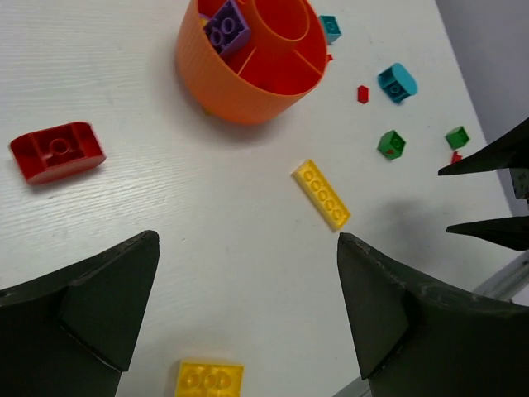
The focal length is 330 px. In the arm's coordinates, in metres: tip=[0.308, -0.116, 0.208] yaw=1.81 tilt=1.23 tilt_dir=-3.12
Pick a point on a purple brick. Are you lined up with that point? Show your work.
Purple brick: pixel (227, 27)
Spot straight below the gripper: (151, 269)
Error right in the picture ≈ 0.025 m
Error up in the picture ≈ 0.208 m
Picture right, in the arm's axes = (cos(yaw), sin(yaw)) = (cos(1.81), sin(1.81)) = (-0.237, 0.972)
Picture up, in the arm's axes = (-sin(yaw), cos(yaw)) = (-0.972, -0.237)
Move = error right × picture right + error up × picture up = 0.025 × (-0.237, 0.972) + 0.208 × (-0.972, -0.237) = (-0.208, -0.025) m
Goal = tip + move = (0.308, -0.116) + (-0.208, -0.025) = (0.100, -0.141) m
Distance to move = √((-0.208)² + (-0.025)²) = 0.209 m
Lined up (within 0.02 m)? 0.209 ≥ 0.02, so no
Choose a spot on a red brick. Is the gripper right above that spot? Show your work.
Red brick: pixel (58, 150)
Spot straight below the gripper: (151, 269)
Error right in the picture ≈ -0.090 m
Error up in the picture ≈ 0.085 m
Picture right, in the arm's axes = (cos(yaw), sin(yaw)) = (cos(1.81), sin(1.81)) = (-0.237, 0.972)
Picture up, in the arm's axes = (-sin(yaw), cos(yaw)) = (-0.972, -0.237)
Move = error right × picture right + error up × picture up = -0.090 × (-0.237, 0.972) + 0.085 × (-0.972, -0.237) = (-0.061, -0.108) m
Goal = tip + move = (0.308, -0.116) + (-0.061, -0.108) = (0.247, -0.224) m
Distance to move = √((-0.061)² + (-0.108)²) = 0.124 m
Lined up (within 0.02 m)? 0.124 ≥ 0.02, so no
